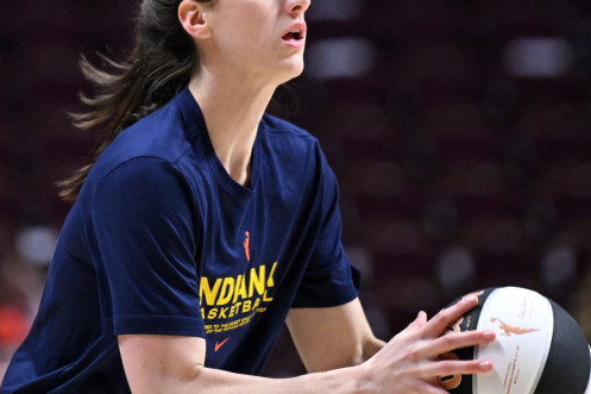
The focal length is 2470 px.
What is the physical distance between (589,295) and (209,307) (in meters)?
6.99

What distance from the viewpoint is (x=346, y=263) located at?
19.6 ft

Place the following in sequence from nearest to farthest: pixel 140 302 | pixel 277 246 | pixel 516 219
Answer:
pixel 140 302
pixel 277 246
pixel 516 219

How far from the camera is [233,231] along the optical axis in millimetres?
5231

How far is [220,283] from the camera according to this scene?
5.15 metres

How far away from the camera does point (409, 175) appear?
18128 millimetres

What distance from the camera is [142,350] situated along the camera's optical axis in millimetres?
4638

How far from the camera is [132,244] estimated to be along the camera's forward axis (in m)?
4.68

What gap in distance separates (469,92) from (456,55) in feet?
2.04

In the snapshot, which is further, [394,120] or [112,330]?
[394,120]

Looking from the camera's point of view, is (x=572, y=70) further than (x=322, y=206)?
Yes

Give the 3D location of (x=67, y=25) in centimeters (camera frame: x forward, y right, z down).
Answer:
(1997, -184, -138)

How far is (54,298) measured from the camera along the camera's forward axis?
16.8 ft

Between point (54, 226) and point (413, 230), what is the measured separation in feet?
8.21

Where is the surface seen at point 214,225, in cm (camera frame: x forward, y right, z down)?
(506, -17, 6)

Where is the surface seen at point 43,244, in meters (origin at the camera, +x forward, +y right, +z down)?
(16.77, -1.71, 0.32)

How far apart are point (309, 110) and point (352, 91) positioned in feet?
1.41

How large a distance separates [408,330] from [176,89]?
1.10 metres

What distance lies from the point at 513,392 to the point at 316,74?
48.1ft

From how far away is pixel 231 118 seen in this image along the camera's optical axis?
17.2 feet

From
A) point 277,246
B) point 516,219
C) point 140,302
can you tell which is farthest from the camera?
point 516,219

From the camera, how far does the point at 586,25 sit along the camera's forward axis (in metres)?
21.1

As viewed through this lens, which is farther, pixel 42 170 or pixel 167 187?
pixel 42 170
